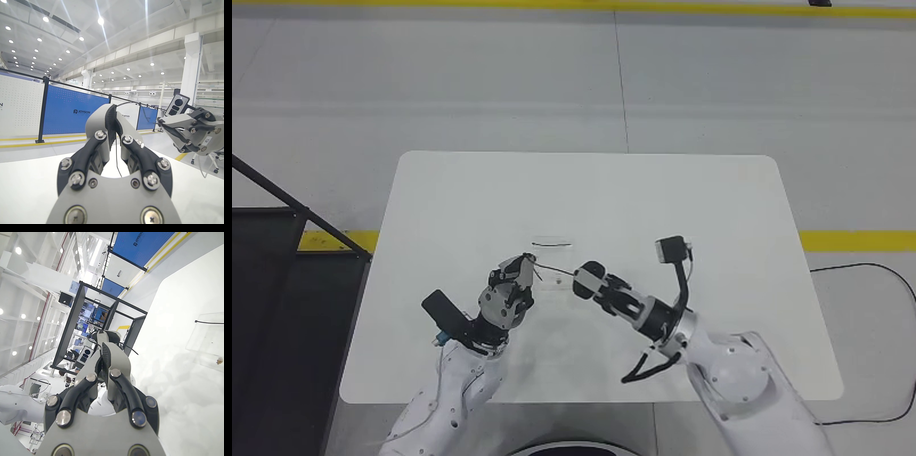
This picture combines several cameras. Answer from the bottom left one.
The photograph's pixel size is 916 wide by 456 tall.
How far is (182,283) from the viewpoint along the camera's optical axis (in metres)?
0.416

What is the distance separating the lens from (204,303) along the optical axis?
0.968ft

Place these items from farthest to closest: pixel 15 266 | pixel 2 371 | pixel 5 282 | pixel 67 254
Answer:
1. pixel 67 254
2. pixel 2 371
3. pixel 5 282
4. pixel 15 266

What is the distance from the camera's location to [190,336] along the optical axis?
1.003ft

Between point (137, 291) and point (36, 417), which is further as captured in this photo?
point (137, 291)

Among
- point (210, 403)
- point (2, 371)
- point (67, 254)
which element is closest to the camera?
point (210, 403)

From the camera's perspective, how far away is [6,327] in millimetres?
2477

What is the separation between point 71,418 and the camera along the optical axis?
54 mm

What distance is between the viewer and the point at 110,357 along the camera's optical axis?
0.102 meters

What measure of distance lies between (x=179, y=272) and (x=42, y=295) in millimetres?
4346

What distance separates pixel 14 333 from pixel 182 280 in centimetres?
409.1

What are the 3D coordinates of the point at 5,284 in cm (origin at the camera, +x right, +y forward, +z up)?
(-251.1, 205.6, 141.0)

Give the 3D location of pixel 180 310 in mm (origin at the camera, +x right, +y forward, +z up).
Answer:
(248, 376, 120)

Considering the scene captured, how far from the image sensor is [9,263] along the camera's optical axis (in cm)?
150.5

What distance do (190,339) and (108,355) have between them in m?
0.305

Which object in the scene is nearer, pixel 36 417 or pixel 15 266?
pixel 36 417

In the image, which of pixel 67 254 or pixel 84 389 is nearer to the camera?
pixel 84 389

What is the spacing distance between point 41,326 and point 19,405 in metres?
4.373

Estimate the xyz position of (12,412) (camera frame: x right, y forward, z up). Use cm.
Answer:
(-32.1, 29.2, -22.3)

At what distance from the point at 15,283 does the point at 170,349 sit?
360.0 cm

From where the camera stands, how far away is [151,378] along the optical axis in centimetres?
40.1

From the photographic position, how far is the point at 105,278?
3.855 meters

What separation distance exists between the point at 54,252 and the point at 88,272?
198.7 centimetres
